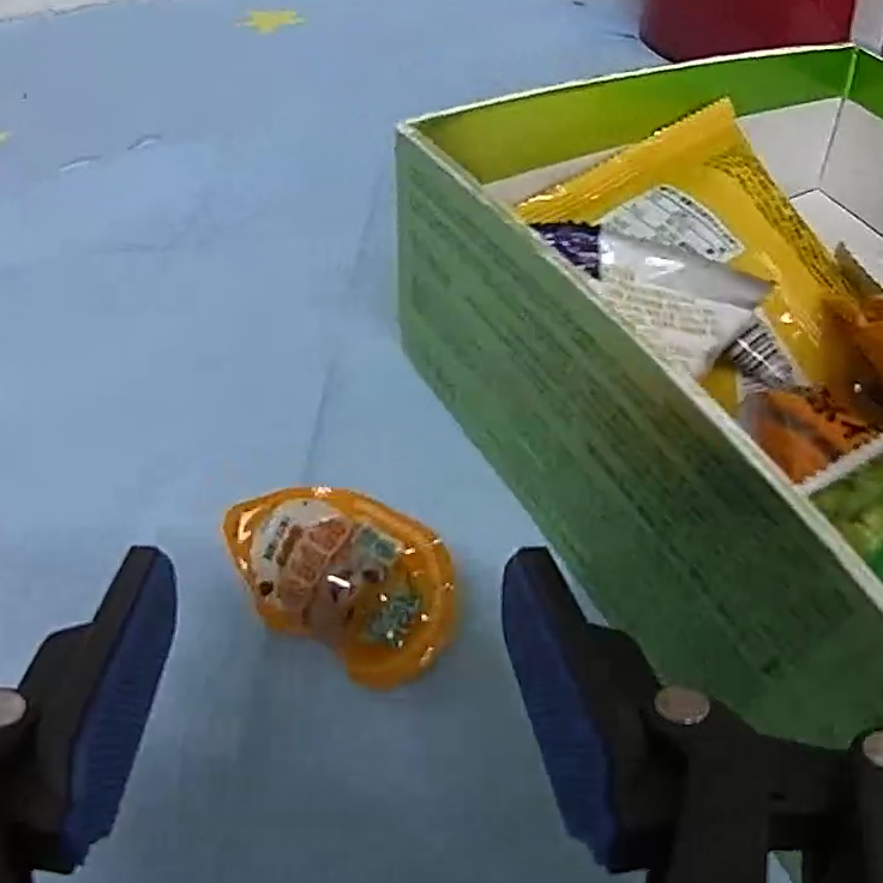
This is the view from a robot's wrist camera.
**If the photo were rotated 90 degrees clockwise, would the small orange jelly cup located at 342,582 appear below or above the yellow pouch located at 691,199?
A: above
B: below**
A

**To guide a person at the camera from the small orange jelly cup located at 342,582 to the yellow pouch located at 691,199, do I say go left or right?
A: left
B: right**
B

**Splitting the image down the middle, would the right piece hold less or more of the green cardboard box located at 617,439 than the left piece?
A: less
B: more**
B

